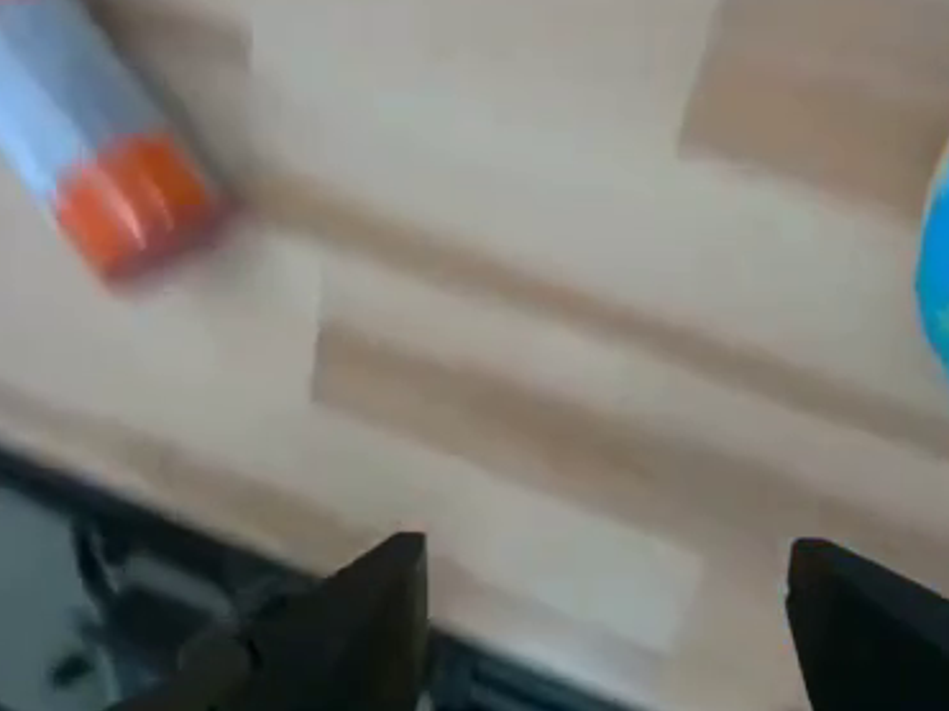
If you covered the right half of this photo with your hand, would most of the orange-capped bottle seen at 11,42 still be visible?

yes

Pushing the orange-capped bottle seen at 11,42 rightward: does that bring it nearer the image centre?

yes

